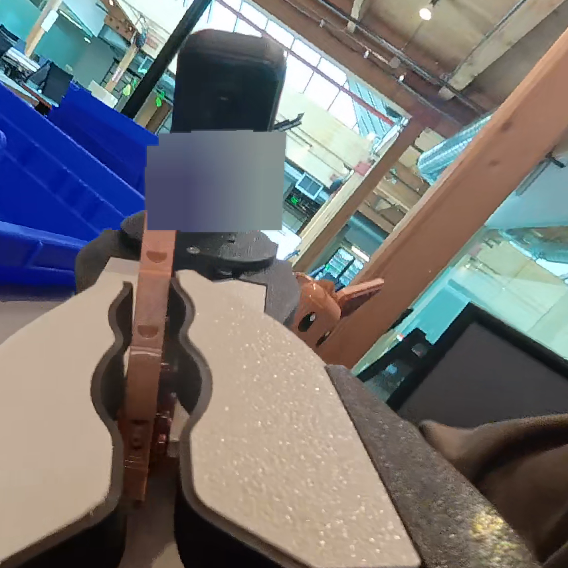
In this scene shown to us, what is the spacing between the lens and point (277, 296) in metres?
0.218

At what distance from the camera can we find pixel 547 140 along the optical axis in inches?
75.05

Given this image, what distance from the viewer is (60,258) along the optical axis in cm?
38.1

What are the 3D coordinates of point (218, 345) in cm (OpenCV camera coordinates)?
(-1.4, 1.2, 10.1)

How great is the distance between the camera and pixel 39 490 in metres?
0.065

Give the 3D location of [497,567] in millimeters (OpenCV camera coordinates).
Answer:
(24, 34, 69)

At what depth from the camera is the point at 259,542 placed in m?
0.065

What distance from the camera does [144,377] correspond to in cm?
11.7

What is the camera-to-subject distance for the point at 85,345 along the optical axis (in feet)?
0.311

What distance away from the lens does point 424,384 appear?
103.2cm

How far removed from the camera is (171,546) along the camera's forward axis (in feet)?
0.813

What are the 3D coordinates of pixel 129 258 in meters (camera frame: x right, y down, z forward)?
(-0.068, -0.010, 0.220)
